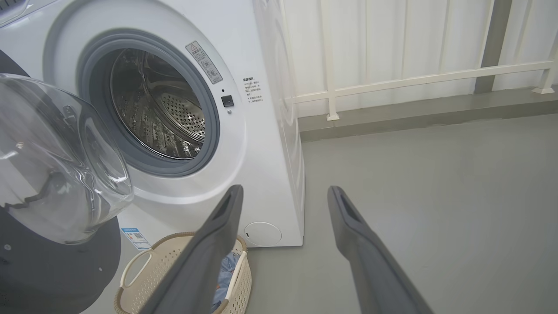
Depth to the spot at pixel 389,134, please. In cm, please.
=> The spot at pixel 389,134 sits about 117.6 centimetres away.
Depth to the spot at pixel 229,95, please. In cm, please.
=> The spot at pixel 229,95 sits about 44.0 centimetres away.
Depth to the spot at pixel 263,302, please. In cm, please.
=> The spot at pixel 263,302 sits about 54.8 centimetres away.
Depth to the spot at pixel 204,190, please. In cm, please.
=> The spot at pixel 204,190 sits about 58.6 centimetres away.
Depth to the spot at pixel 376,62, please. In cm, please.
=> The spot at pixel 376,62 sits about 117.1 centimetres away.
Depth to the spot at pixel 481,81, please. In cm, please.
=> The spot at pixel 481,81 sits about 119.7 centimetres away.
